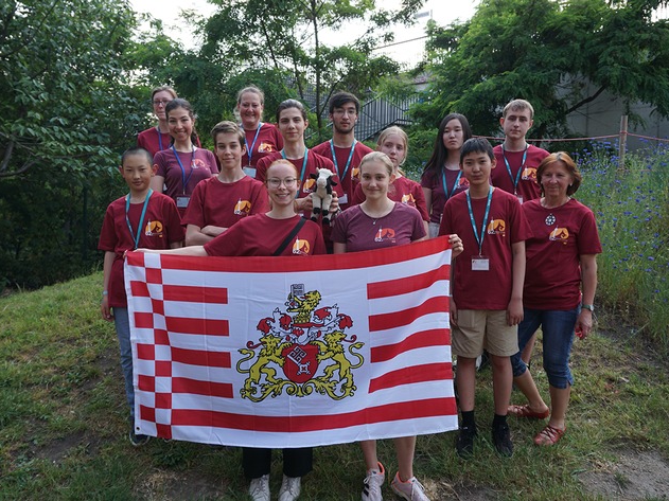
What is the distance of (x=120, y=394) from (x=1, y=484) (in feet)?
3.78

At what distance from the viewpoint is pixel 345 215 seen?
340 cm

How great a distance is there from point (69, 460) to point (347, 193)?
293 centimetres

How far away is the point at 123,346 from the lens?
12.5ft

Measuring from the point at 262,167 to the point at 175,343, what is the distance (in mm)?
1454

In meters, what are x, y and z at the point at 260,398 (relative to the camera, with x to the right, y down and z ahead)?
(-0.44, 0.87, 3.08)

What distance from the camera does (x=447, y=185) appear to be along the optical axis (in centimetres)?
444

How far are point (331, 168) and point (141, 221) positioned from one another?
58.3 inches

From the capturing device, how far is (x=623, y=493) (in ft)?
11.6

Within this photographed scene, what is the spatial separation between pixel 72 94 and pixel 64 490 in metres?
9.80

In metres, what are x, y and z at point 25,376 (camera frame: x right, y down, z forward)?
(-2.96, 1.21, 4.97)

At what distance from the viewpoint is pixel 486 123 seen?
1405 centimetres

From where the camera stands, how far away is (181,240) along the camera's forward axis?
3.87m

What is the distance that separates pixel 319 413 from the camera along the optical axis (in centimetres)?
307

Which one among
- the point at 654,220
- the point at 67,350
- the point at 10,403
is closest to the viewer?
the point at 10,403

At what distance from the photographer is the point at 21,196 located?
46.7 feet

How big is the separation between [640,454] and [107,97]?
11.6 meters

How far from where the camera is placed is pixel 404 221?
3.34 m

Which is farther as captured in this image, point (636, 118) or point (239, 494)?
point (636, 118)

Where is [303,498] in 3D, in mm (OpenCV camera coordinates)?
(-197, 1582, 3351)

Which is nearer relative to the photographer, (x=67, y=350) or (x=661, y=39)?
(x=67, y=350)

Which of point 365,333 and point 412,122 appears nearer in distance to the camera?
point 365,333

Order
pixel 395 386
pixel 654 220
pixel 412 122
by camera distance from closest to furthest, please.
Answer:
pixel 395 386, pixel 654 220, pixel 412 122
